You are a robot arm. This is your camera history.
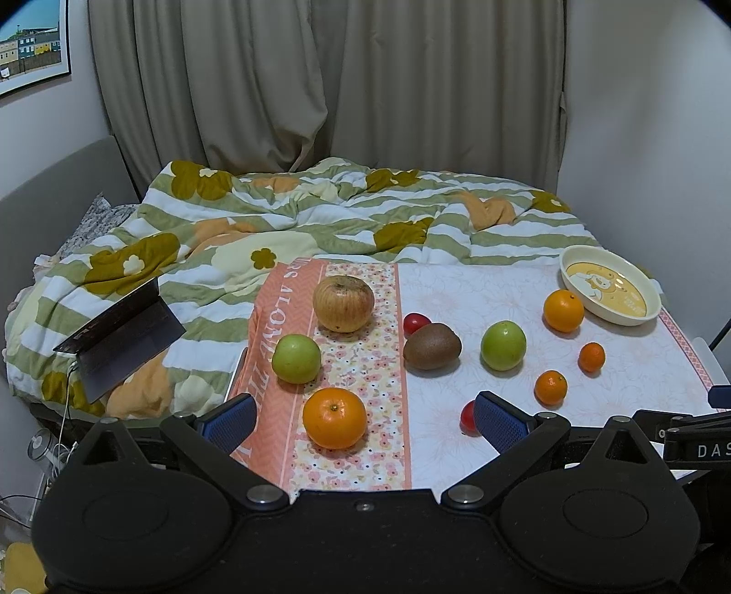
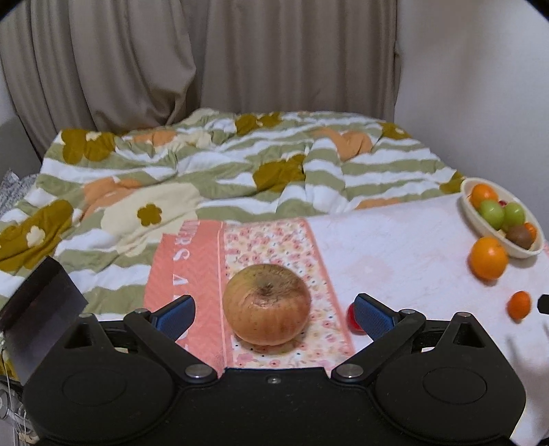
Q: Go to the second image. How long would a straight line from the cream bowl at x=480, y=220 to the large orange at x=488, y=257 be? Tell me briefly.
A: Straight line: 8.5 cm.
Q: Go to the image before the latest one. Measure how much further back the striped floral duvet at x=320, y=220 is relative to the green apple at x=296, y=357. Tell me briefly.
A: 68.6 cm.
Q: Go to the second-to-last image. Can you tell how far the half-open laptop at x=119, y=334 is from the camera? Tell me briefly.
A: Somewhere near 68.9 cm.
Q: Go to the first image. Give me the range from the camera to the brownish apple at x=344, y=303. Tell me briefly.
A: About 37.6 cm from the camera.
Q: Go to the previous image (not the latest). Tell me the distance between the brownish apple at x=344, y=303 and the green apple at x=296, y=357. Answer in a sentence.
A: It's about 8.3 cm.
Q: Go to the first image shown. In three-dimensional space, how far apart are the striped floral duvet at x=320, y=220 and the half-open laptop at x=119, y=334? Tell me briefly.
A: Roughly 67.1 cm.
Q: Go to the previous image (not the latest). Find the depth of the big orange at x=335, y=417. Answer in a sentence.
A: It's 28.4 cm away.
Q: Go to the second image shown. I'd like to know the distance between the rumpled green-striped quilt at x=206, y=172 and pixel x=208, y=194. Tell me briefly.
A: About 12.5 cm, straight-line.
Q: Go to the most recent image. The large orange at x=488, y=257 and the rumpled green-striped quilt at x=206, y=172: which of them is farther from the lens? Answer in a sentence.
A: I think the rumpled green-striped quilt.
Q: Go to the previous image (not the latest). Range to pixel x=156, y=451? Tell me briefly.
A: Roughly 8.3 cm.
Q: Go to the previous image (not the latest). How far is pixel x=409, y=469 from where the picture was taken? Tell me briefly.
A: Roughly 28.5 cm from the viewpoint.
